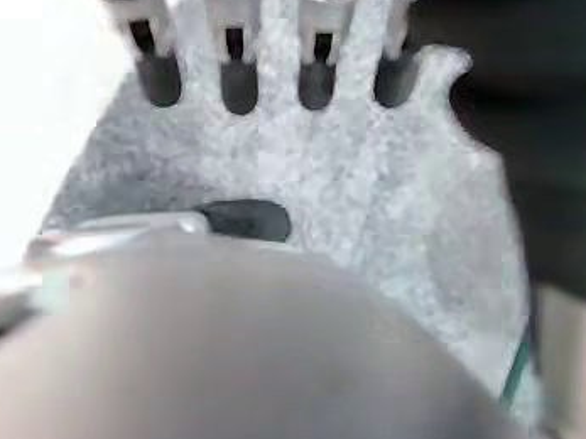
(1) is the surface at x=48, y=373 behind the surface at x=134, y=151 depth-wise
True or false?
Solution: False.
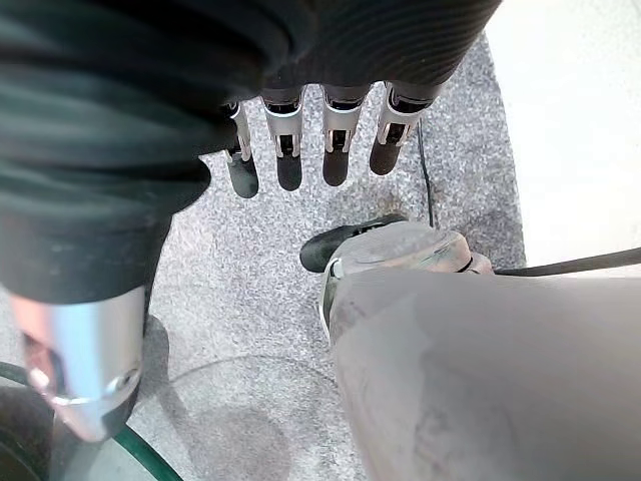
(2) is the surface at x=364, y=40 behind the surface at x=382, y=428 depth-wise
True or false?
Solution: False.
